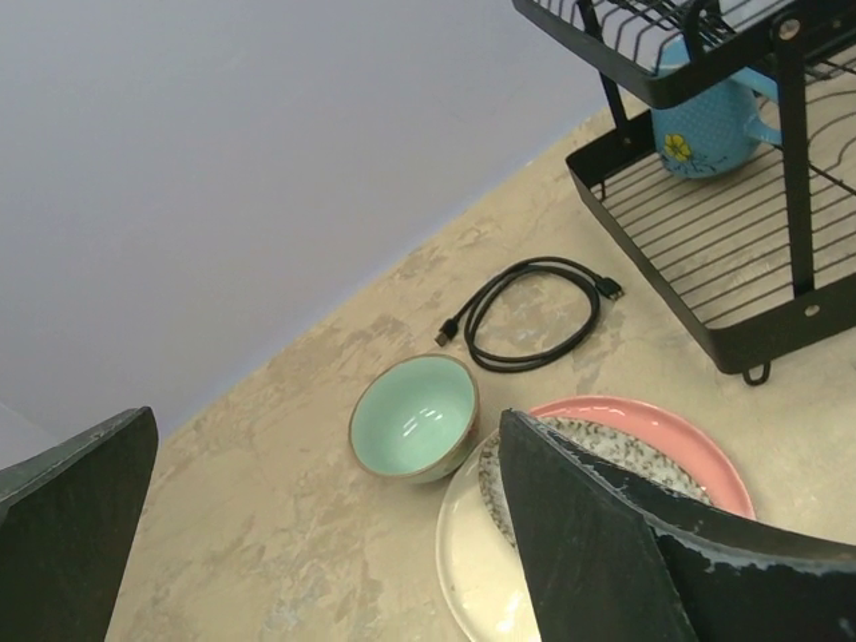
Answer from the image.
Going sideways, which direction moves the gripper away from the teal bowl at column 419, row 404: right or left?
left
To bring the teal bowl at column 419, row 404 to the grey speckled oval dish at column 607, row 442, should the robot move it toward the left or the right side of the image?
right
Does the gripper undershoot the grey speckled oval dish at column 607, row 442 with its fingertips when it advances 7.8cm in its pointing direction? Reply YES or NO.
YES
